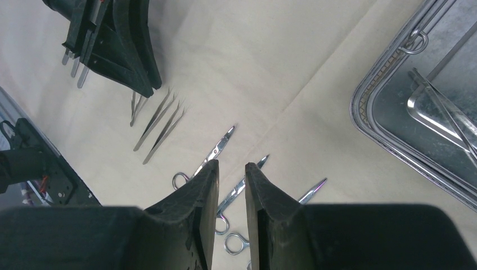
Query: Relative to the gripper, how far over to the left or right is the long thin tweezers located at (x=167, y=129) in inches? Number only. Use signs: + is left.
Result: +3.7
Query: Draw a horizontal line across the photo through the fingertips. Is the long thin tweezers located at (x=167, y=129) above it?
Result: yes
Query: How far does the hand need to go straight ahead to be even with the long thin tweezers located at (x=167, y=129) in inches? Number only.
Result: 5.9
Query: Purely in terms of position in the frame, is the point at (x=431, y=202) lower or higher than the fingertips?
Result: lower
